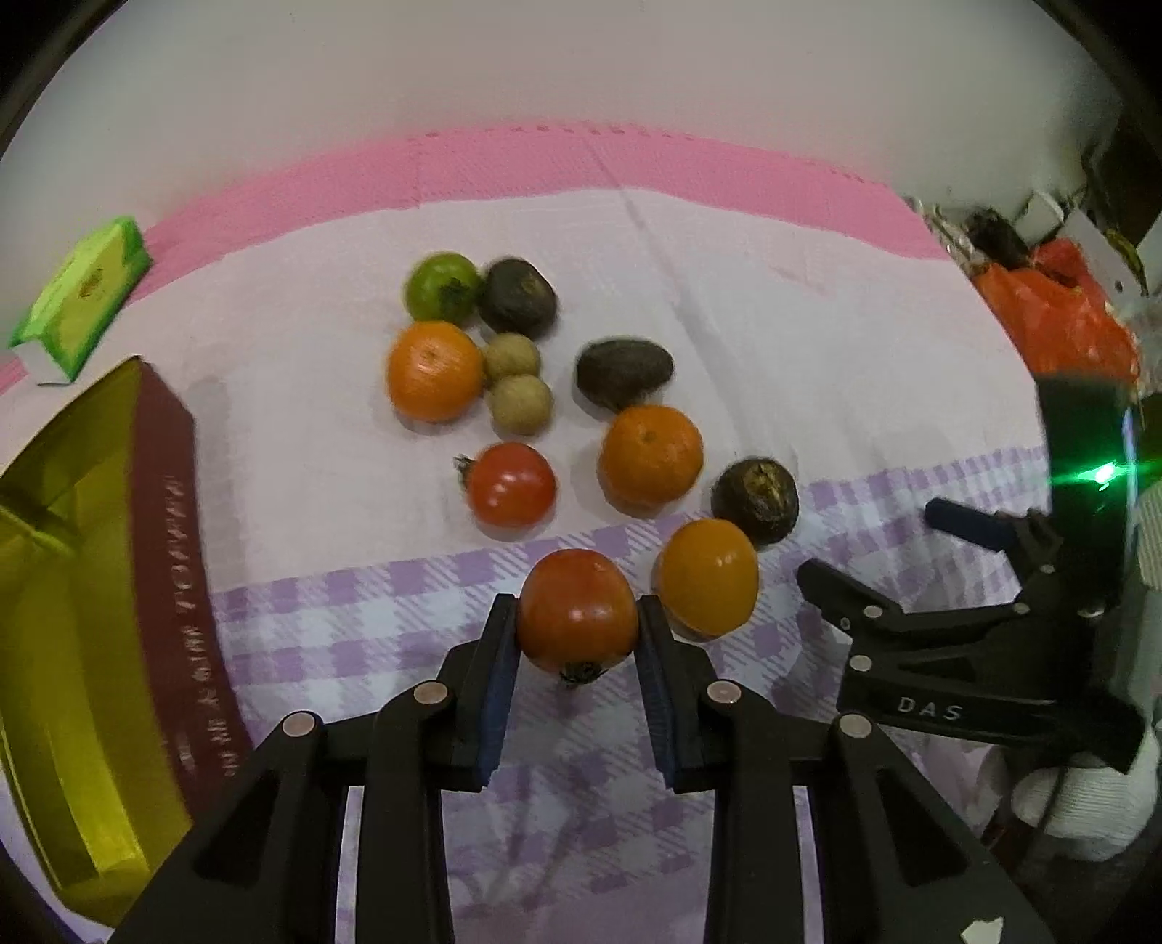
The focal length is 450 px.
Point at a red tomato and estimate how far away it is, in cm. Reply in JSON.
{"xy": [510, 483], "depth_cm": 14.7}
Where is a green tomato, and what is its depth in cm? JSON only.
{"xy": [445, 283], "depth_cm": 17.6}
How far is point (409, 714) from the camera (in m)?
0.070
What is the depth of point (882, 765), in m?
0.051
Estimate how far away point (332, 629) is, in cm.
14.0
